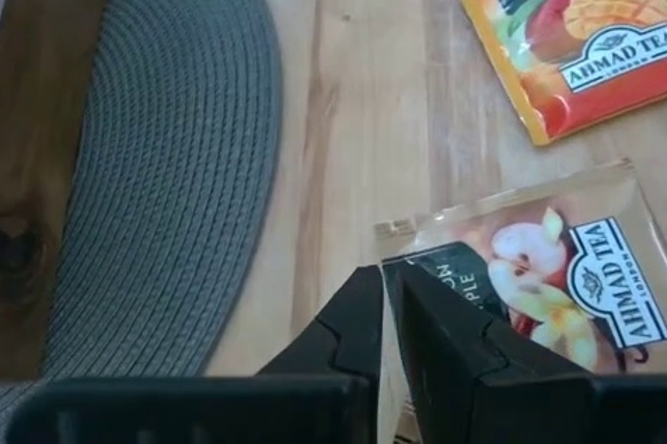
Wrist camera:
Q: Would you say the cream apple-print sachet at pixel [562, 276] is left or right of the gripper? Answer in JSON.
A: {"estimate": "right"}
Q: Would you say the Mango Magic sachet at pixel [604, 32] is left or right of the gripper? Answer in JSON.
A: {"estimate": "right"}
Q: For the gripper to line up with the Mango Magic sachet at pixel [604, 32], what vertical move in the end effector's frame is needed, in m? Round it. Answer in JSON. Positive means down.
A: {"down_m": -0.06}
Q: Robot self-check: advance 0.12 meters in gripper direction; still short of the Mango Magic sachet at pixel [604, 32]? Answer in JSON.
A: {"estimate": false}
